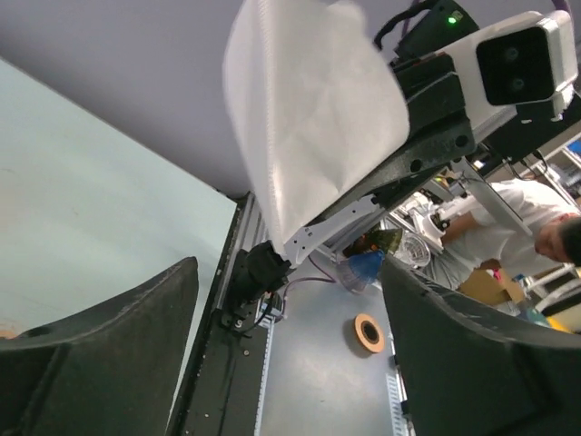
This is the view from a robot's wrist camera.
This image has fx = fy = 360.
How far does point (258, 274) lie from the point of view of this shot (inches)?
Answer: 25.5 inches.
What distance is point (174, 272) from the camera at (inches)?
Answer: 4.9 inches.
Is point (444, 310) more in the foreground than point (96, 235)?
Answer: Yes.
